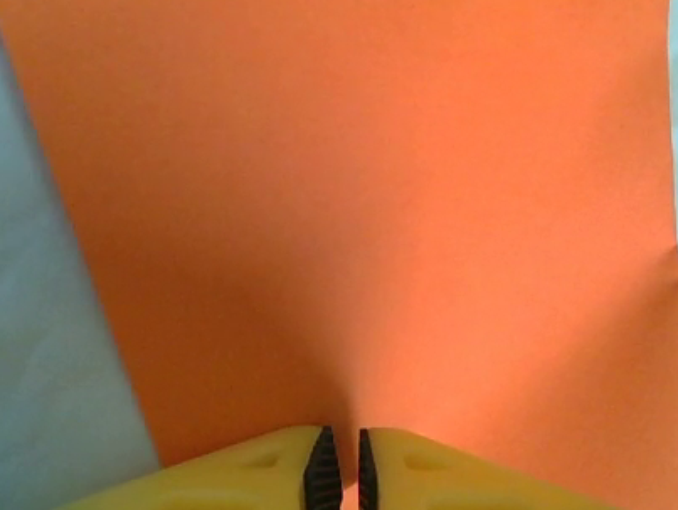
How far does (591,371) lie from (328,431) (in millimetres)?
57

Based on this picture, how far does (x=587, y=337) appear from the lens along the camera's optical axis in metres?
0.12

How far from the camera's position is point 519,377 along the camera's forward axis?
110mm

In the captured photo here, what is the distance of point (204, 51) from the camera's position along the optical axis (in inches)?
2.72

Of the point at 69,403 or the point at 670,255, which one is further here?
the point at 670,255

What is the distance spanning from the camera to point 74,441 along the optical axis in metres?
0.07

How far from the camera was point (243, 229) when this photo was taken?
77mm

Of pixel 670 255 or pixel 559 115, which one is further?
pixel 670 255

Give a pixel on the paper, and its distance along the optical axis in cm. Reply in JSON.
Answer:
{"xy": [347, 143], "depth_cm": 8.1}

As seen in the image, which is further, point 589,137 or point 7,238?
point 589,137

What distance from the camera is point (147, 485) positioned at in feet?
0.24

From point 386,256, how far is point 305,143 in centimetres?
2.0

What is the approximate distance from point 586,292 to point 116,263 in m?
0.08

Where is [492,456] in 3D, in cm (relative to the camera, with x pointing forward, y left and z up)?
(11.3, -2.6, -3.4)

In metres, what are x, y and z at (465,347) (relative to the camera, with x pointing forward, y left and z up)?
(0.102, -0.019, -0.014)

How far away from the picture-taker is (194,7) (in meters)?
0.07

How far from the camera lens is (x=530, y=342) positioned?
11.0cm

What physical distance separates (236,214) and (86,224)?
1.7 cm
